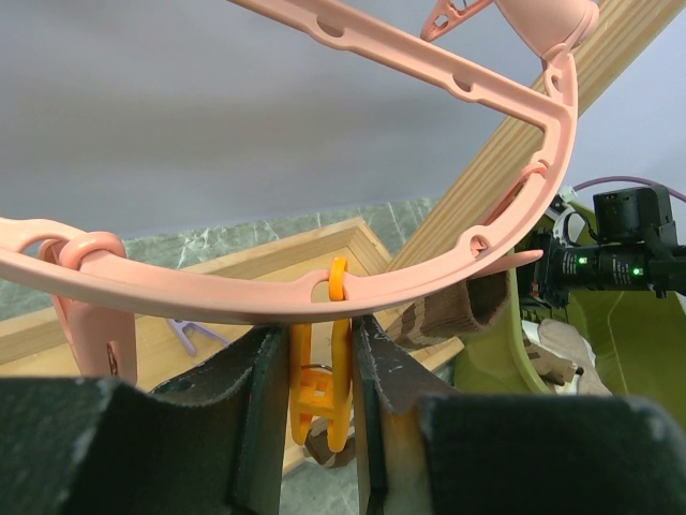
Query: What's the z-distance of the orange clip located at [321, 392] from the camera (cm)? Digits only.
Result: 13.3
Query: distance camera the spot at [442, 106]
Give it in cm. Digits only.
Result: 61.7
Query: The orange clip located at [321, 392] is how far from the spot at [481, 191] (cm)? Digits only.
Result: 34.1
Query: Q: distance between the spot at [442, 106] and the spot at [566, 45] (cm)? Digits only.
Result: 42.6
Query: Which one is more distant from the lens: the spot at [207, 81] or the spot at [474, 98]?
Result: spot at [207, 81]
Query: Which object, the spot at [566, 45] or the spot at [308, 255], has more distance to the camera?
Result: spot at [308, 255]
